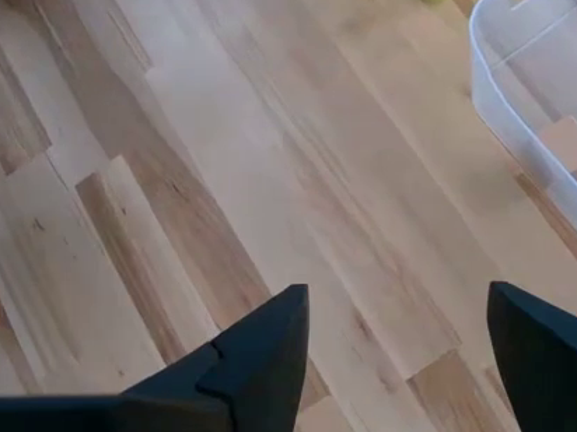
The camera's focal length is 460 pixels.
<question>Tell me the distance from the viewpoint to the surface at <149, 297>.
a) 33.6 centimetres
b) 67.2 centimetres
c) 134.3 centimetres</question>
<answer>a</answer>
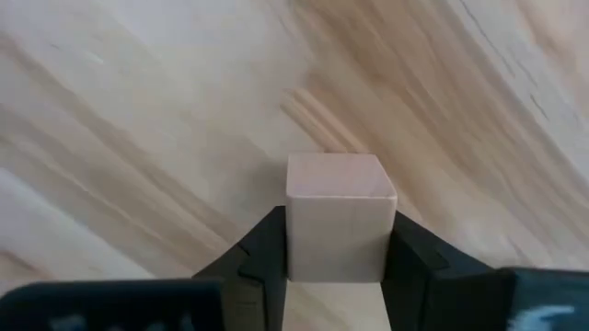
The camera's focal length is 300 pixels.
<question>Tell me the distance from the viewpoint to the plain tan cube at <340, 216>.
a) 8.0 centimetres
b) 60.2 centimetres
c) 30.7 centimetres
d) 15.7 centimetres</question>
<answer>a</answer>
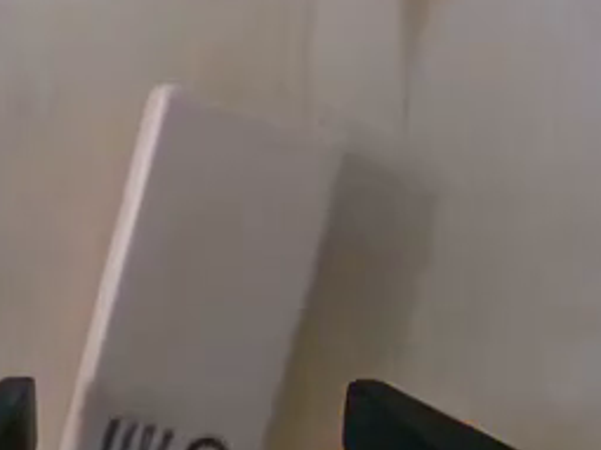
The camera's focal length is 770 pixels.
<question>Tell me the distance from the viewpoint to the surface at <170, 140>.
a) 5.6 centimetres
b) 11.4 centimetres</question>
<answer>b</answer>
